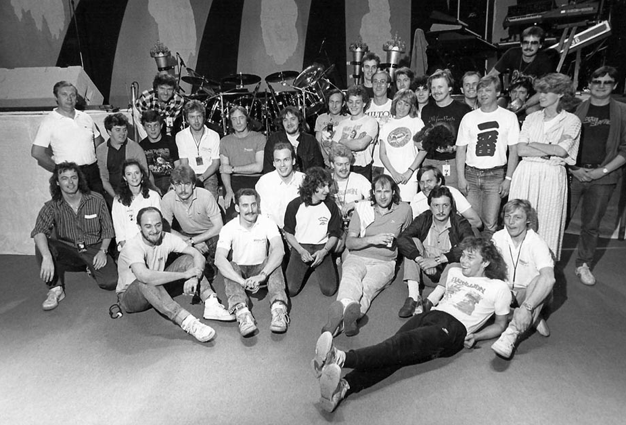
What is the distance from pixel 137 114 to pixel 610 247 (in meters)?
4.18

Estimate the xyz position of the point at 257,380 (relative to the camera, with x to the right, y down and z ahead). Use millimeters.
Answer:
(-281, 850, 2147)

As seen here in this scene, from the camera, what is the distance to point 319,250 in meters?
3.20

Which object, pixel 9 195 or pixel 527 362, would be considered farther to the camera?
pixel 9 195

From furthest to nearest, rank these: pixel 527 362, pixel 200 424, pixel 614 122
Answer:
pixel 614 122 > pixel 527 362 > pixel 200 424

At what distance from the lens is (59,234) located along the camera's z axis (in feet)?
10.9

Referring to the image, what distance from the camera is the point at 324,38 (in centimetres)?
508

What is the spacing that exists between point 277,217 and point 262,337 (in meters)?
1.11

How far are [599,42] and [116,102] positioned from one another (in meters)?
4.71

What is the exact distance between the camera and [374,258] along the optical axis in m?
3.04

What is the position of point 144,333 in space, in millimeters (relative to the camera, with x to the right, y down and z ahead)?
(-1066, 762, 2684)

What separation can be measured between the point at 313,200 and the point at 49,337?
6.30ft

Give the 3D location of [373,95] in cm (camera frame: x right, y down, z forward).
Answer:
(56, -110, 399)

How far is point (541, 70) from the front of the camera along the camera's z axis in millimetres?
3655

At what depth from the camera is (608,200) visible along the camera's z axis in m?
3.20

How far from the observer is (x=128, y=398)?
1984 mm

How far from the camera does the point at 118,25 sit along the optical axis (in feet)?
14.2

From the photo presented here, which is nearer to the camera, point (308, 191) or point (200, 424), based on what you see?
point (200, 424)

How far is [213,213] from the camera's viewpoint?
11.2ft

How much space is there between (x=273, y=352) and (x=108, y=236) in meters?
1.83

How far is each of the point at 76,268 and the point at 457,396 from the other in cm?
303

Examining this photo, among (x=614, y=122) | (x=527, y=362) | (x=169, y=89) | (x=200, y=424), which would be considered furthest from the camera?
(x=169, y=89)

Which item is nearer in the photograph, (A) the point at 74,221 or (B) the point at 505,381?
(B) the point at 505,381
